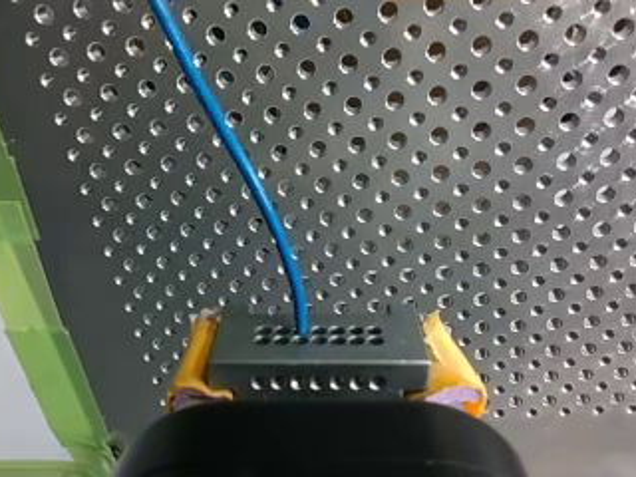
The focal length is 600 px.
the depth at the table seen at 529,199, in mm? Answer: 314
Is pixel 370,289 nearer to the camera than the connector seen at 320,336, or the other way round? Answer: connector seen at 320,336
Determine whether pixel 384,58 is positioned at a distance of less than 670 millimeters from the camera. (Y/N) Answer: Y.
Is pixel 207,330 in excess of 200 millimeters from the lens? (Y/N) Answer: N.
